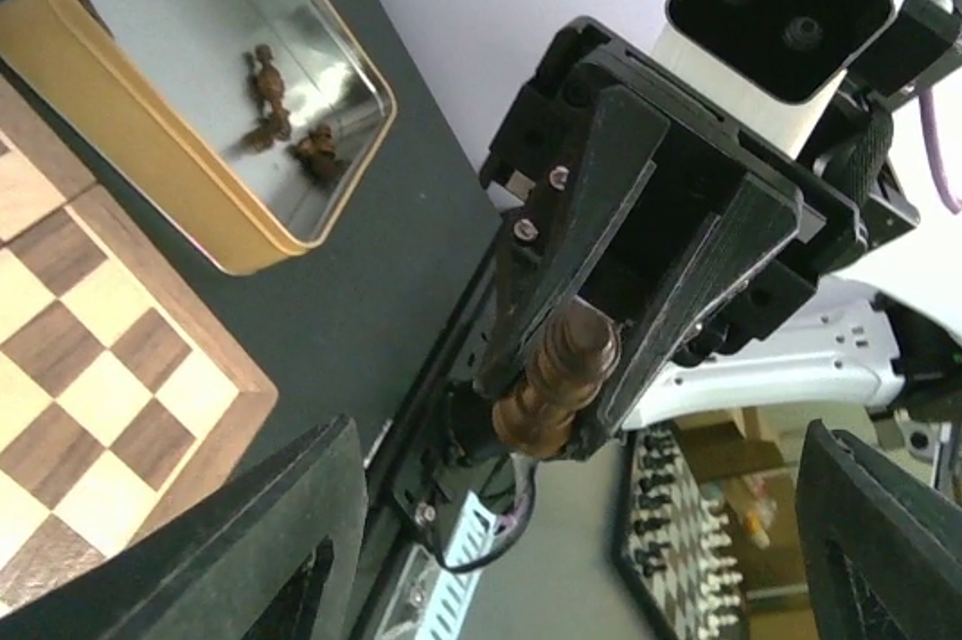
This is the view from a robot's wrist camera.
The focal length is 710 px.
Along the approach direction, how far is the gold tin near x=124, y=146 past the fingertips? 0.259 m
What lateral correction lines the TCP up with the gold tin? Left: 0.234 m
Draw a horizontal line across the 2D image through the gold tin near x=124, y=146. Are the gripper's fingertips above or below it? Below
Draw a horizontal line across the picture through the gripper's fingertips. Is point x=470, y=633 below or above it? Below
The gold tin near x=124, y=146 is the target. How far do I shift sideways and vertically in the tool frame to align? Left: 0.234 m; down: 0.048 m
